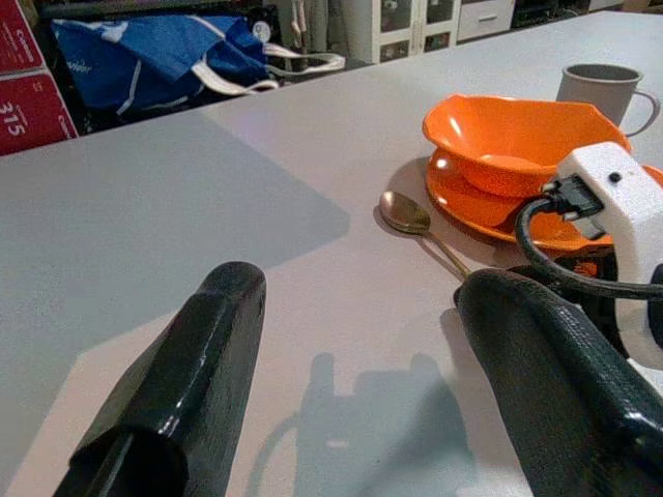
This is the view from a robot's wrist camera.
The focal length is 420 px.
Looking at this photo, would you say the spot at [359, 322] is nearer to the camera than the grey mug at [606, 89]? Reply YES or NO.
YES
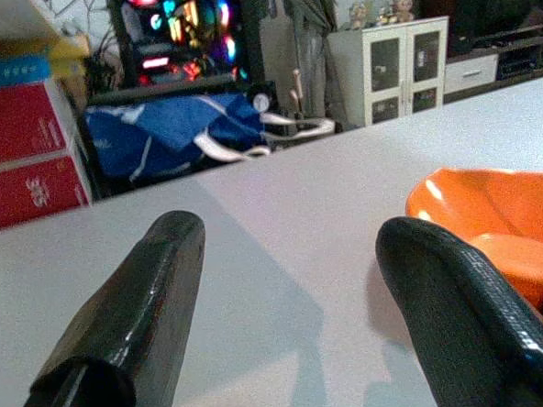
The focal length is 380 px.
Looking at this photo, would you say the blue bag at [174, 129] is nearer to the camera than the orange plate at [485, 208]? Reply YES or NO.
NO
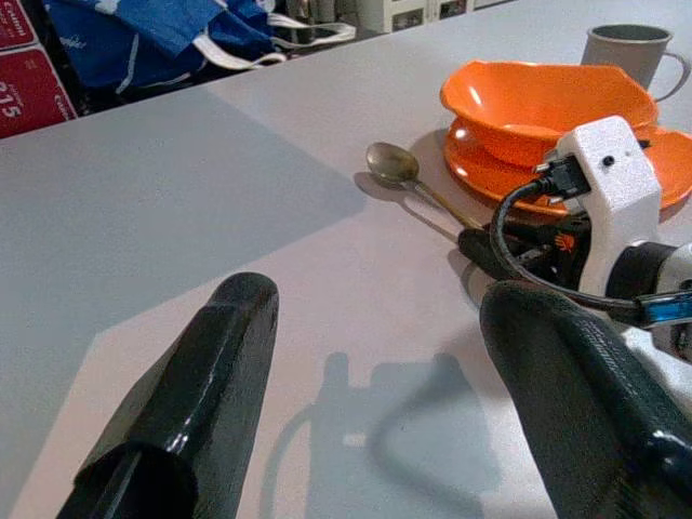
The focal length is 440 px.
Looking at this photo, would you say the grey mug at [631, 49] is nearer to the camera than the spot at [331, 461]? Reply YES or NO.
NO
